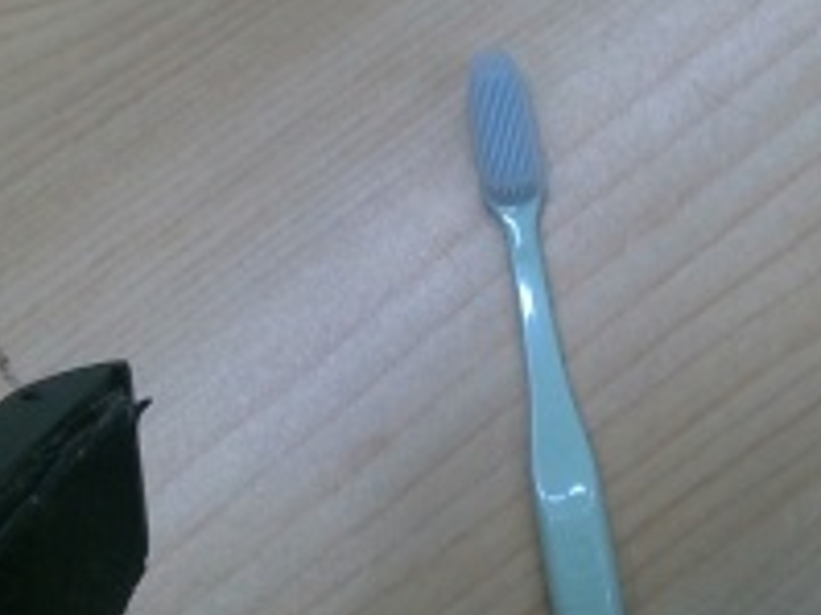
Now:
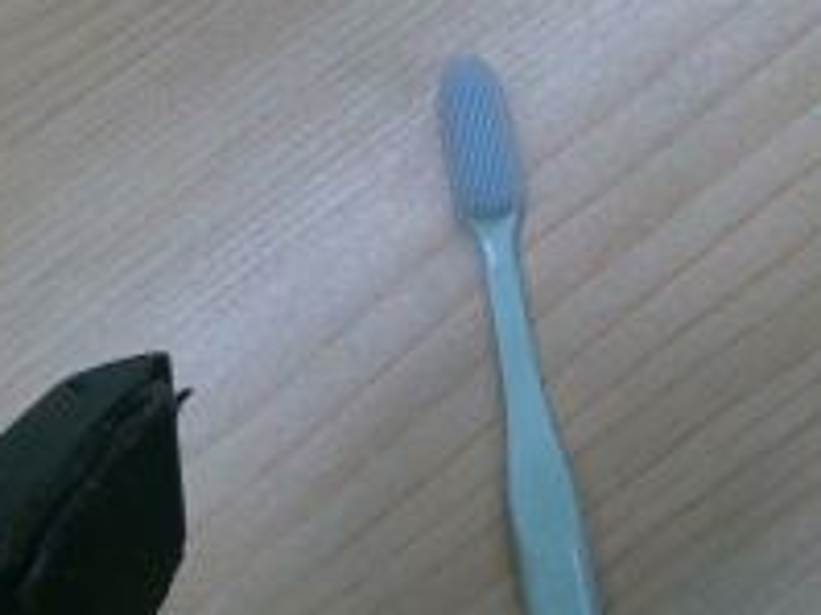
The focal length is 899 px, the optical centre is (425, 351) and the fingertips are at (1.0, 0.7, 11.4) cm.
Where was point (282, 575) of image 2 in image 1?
[312, 545]
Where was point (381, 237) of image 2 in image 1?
[413, 221]
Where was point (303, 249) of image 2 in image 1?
[340, 233]
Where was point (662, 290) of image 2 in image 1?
[679, 272]
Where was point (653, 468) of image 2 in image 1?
[673, 442]
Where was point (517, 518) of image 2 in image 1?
[539, 491]
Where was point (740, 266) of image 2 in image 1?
[752, 250]
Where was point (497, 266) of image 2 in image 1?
[521, 248]
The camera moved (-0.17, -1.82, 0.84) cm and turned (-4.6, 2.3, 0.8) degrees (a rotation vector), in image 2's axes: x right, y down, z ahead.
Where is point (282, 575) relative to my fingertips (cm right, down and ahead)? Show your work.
Same point in image 1: (312, 545)
Lens distortion: small
With the camera's turn undone = (312, 545) rotated by (4.6, -2.3, -0.8) degrees = (279, 473)
Shift in y = 473 − 575 = -102 px
Pixels from centre = 473 − 351 = 122 px
Depth = (focal length × move down − pixels from centre × move ahead) / shift = (899 × (-1.82) − 122 × 0.84) / (-102) = (-1636.18 − 102.48) / (-102) = -1738.66 / (-102) = 17.0 cm
Right of the camera = (x − centre x) × depth / focal length = (282 − 425) × 17.0 / 899 = -2.7 cm
Down from the camera = (y − centre y) × depth / focal length = (575 − 351) × 17.0 / 899 = 4.2 cm
Offset = (right, down, depth) − fingertips = (-2.7, 4.2, 17.0) − (1.0, 0.7, 11.4) = (-3.7, 3.5, 5.6) cm
Is that point where the fingertips would close? no
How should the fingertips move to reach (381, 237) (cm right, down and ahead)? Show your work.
Same point in image 1: (413, 221)
Lens distortion: small
With the camera's turn undone = (413, 221) rotated by (4.6, -2.3, -0.8) degrees = (374, 146)
Shift in y = 146 − 237 = -91 px
Pixels from centre = 146 − 351 = -205 px
Depth = (focal length × move down − pixels from centre × move ahead) / shift = (899 × (-1.82) − (-205) × 0.84) / (-91) = (-1636.18 − (-172.2)) / (-91) = -1463.98 / (-91) = 16.1 cm
Right of the camera = (x − centre x) × depth / focal length = (381 − 425) × 16.1 / 899 = -0.8 cm
Down from the camera = (y − centre y) × depth / focal length = (237 − 351) × 16.1 / 899 = -2.0 cm
Offset = (right, down, depth) − fingertips = (-0.8, -2.0, 16.1) − (1.0, 0.7, 11.4) = (-1.8, -2.7, 4.7) cm
Is that point where the fingertips would close? no
